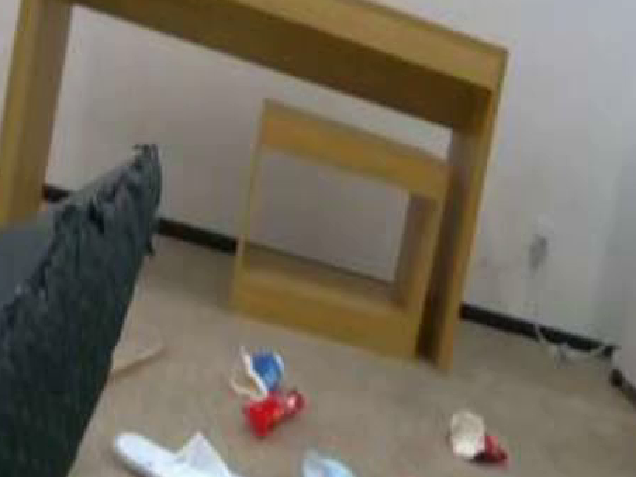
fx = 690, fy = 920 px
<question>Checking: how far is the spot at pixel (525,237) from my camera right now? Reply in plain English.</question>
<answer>Looks like 2.65 m.</answer>
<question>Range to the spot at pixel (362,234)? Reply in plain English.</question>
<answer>The spot at pixel (362,234) sits about 2.60 m away.</answer>
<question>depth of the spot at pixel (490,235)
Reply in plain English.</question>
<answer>Its depth is about 2.65 m.</answer>
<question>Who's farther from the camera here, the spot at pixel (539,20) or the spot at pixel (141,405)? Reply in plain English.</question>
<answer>The more distant is the spot at pixel (539,20).</answer>
